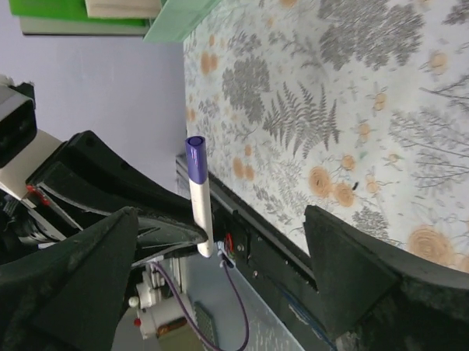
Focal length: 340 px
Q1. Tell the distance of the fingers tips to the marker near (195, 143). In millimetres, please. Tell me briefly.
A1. The gap between the jaw tips and the marker near (195, 143) is about 61 mm.

